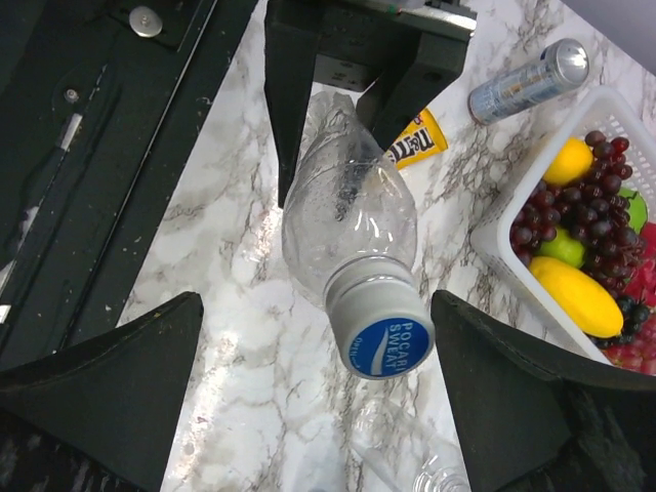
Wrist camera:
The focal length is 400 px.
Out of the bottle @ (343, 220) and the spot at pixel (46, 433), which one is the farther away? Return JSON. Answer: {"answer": "bottle @ (343, 220)"}
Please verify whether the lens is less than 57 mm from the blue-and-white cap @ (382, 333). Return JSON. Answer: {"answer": false}
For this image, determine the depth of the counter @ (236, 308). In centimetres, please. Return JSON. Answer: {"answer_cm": 42.0}
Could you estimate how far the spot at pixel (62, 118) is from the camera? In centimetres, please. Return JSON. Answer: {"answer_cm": 36.6}
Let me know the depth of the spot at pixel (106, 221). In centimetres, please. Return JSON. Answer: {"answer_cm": 38.1}
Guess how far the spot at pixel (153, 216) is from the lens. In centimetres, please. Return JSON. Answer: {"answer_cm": 40.0}
